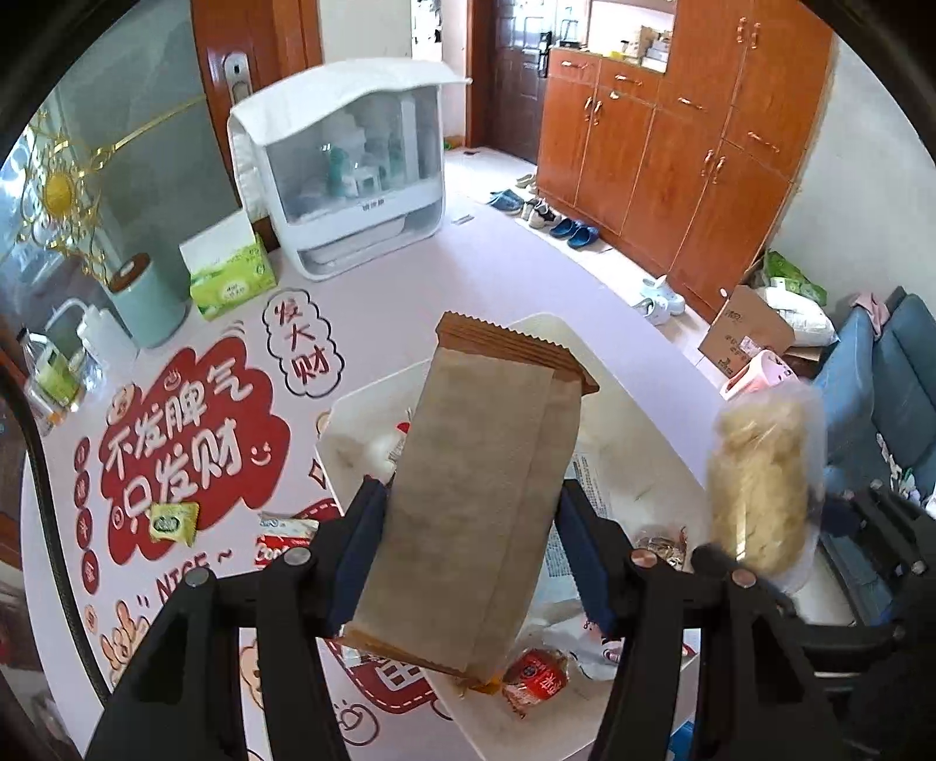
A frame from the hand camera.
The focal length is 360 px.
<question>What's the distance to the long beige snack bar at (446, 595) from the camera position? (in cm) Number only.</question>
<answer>10.2</answer>
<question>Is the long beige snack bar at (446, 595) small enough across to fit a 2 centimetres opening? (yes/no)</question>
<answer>no</answer>
